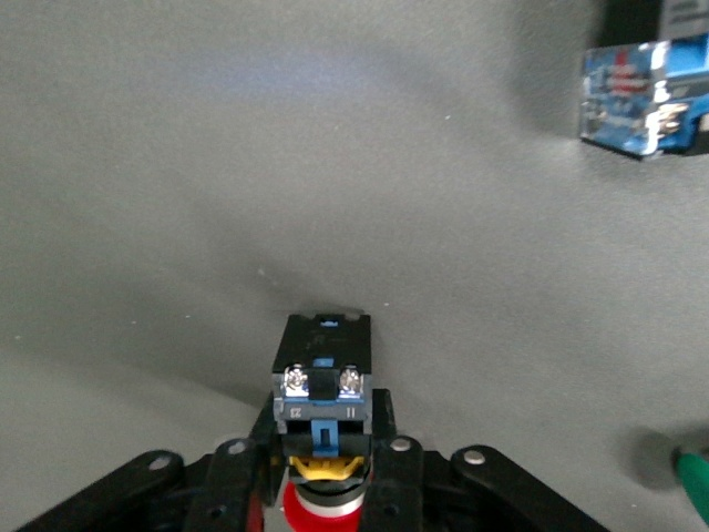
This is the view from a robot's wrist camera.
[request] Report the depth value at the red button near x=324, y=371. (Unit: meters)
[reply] 0.120
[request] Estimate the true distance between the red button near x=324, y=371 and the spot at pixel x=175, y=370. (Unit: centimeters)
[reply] 8.0
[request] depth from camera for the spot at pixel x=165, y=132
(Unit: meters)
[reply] 0.131
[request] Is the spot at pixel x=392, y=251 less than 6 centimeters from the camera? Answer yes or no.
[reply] no
